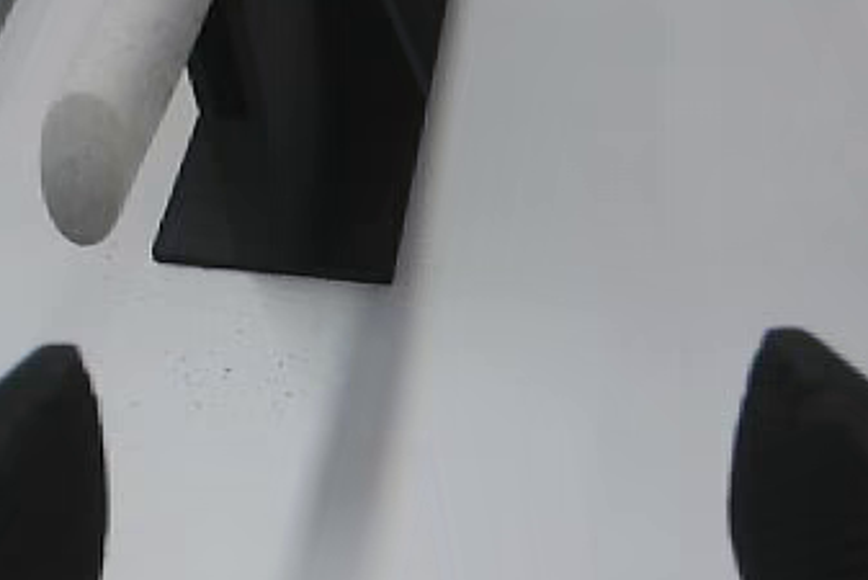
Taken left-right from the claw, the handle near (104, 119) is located 6.0 cm to the left.
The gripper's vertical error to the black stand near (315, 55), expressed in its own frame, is 5.3 cm down.
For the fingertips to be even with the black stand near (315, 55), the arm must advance 26.8 cm.
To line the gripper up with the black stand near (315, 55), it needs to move 2.9 cm to the left.
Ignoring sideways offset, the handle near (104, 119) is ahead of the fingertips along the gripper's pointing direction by 13.1 cm.
